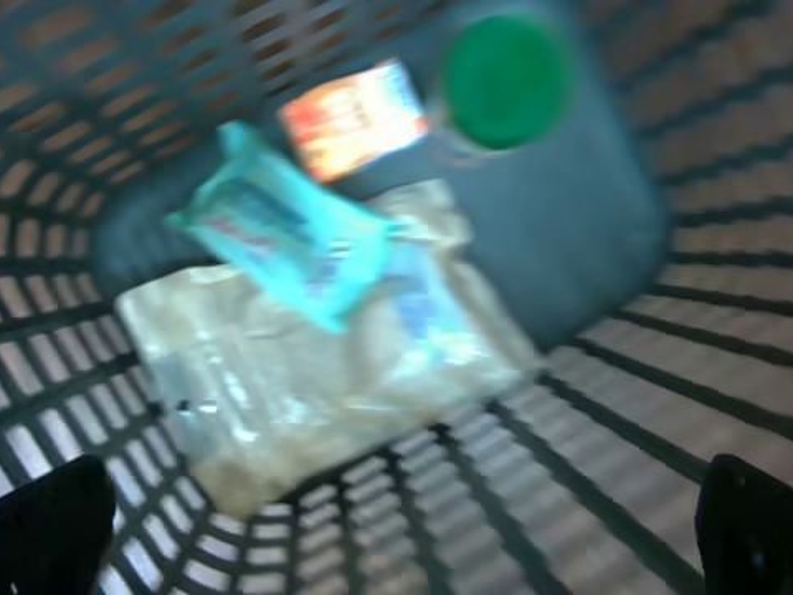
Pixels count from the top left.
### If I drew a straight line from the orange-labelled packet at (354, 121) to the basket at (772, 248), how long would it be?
It comes to 251mm.

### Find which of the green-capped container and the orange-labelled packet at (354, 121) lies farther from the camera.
My answer is the orange-labelled packet.

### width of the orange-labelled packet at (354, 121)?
Around 55mm across.

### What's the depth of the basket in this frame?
The basket sits about 288mm away.

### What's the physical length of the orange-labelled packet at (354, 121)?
My estimate is 85mm.

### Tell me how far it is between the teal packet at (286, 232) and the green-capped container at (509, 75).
I'd say 156mm.

